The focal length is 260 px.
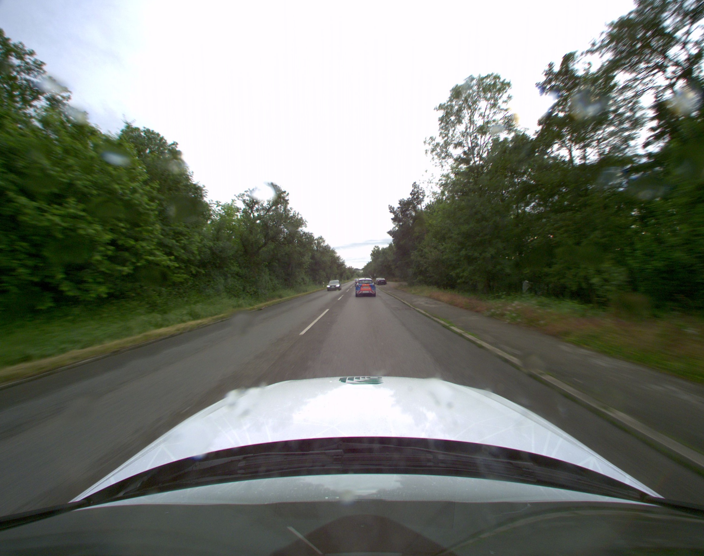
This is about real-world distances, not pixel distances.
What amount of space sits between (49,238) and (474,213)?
16955 millimetres

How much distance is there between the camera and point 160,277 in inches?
554

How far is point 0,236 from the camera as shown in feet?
24.3

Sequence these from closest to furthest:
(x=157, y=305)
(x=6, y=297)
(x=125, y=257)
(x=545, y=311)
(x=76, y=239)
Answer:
1. (x=545, y=311)
2. (x=6, y=297)
3. (x=76, y=239)
4. (x=125, y=257)
5. (x=157, y=305)

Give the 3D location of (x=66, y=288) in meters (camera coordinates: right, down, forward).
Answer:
(-9.90, 0.43, 8.99)

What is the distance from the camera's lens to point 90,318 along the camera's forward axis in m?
9.53

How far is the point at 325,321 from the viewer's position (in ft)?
30.9

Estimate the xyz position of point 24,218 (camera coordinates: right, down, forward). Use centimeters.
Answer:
(-1083, -185, 857)

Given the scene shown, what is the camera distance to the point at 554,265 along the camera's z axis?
1081 cm

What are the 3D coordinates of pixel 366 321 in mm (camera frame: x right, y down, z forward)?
(340, 1560, 9319)

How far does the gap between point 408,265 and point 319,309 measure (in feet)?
59.1

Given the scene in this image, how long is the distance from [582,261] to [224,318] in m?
14.9

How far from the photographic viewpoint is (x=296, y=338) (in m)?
6.77

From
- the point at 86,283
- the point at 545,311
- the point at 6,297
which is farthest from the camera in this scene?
the point at 86,283

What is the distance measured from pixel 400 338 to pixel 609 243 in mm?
9742

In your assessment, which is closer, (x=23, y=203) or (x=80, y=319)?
(x=23, y=203)

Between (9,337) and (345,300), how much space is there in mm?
14103

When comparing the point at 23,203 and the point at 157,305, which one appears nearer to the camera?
the point at 23,203

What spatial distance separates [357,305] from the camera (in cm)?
1497

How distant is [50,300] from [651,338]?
15.7 meters

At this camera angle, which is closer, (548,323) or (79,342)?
(548,323)

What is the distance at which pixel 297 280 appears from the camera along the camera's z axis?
128 feet

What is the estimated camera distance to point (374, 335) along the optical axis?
6943mm
